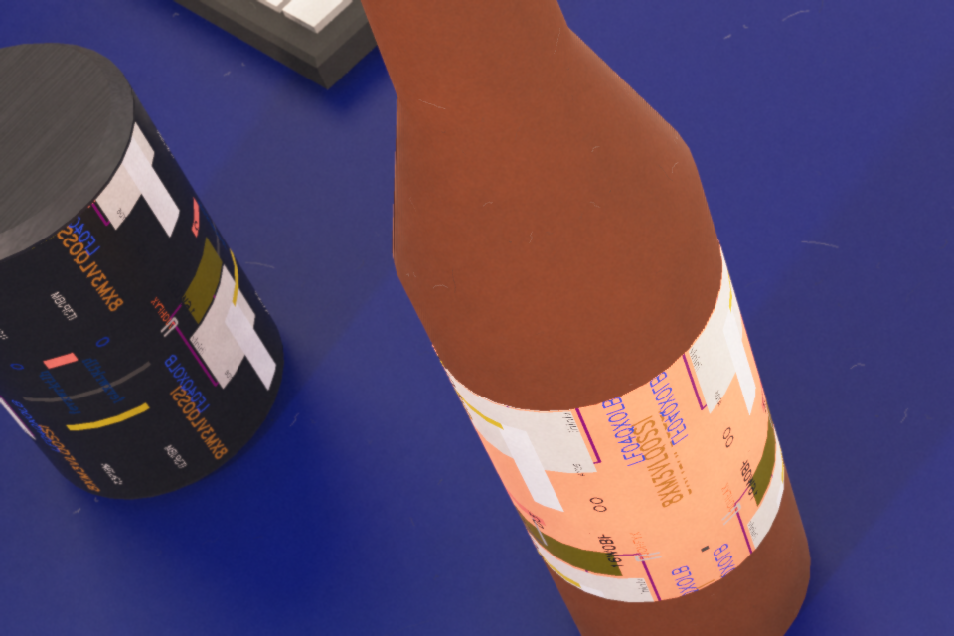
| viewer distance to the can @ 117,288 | 466 mm. |
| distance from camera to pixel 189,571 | 509 mm. |
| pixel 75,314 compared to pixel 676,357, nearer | Pixel 676,357. |
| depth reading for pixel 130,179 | 458 mm. |
